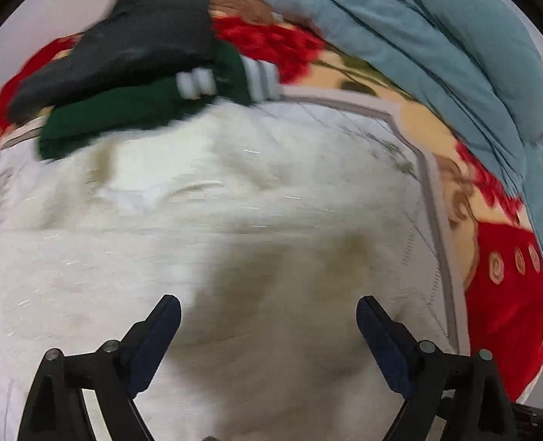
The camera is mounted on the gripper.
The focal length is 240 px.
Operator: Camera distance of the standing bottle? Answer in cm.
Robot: I can't tell, because I don't see any standing bottle.
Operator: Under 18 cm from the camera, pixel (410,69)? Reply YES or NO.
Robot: NO
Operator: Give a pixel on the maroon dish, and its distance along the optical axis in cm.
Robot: There isn't a maroon dish in this view.
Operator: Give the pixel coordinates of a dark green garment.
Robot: (112,121)
